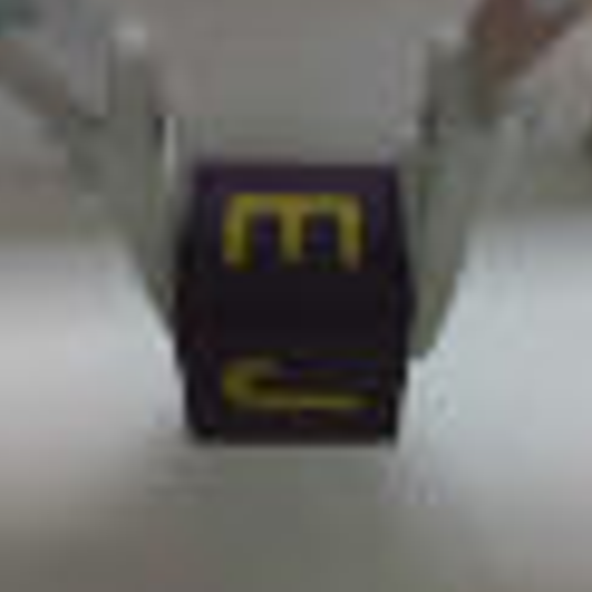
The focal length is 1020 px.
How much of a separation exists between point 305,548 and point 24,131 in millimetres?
118

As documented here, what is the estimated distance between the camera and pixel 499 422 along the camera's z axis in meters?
0.222

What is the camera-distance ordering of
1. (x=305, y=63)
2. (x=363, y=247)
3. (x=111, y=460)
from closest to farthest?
(x=363, y=247), (x=111, y=460), (x=305, y=63)

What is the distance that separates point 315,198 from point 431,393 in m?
0.059

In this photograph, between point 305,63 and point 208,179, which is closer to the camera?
point 208,179

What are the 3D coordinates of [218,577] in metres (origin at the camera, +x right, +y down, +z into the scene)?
(-0.014, 0.053, 0.192)

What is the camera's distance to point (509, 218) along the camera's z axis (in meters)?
0.264

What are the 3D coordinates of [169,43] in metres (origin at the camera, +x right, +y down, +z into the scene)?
(-0.029, -0.058, 0.234)

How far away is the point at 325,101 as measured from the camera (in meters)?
0.254

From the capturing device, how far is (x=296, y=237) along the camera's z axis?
184 mm

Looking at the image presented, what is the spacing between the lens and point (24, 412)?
210mm

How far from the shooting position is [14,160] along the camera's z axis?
0.814ft

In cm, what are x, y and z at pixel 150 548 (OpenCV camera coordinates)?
(-2.7, 4.8, 19.4)

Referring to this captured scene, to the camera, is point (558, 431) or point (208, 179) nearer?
point (208, 179)

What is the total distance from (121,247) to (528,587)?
11.8 cm

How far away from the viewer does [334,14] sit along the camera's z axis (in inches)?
9.25

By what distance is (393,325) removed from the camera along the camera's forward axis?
17.9cm

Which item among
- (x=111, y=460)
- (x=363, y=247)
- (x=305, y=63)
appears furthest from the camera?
(x=305, y=63)

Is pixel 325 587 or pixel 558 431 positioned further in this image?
pixel 558 431

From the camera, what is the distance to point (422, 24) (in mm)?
241

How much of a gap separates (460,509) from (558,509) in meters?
0.020

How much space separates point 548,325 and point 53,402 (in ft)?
0.376

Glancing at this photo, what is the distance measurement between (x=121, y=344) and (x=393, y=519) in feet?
0.228
